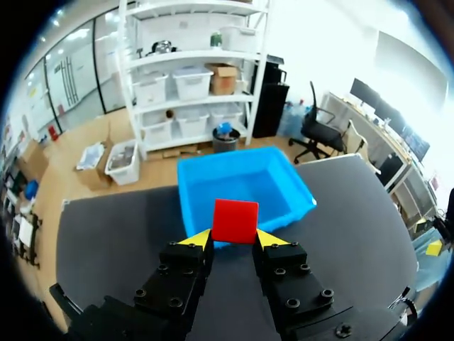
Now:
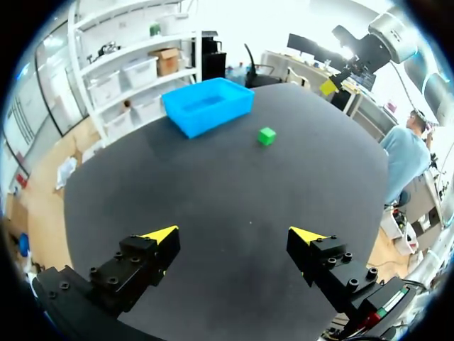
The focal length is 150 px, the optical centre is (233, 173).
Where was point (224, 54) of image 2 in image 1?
[287, 87]
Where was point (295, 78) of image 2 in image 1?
[354, 136]
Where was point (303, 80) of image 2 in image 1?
[362, 141]
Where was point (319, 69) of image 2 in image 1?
[378, 128]
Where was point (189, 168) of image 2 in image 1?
hidden
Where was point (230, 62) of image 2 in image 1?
[291, 97]
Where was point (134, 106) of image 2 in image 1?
[177, 118]
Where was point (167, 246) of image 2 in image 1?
on the gripper
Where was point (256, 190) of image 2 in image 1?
out of view
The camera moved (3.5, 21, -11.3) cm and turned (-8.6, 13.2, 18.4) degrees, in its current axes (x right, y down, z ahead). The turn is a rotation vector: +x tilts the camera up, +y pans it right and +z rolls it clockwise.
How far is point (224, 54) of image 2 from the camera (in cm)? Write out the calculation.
Match in image 1: (287, 87)
Lens distortion: too large to triangulate
Depth by eye ≈ 133.4 cm
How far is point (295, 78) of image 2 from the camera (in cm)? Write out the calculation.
Match in image 1: (354, 136)
Lens distortion: too large to triangulate
Depth by eye ≈ 133.5 cm
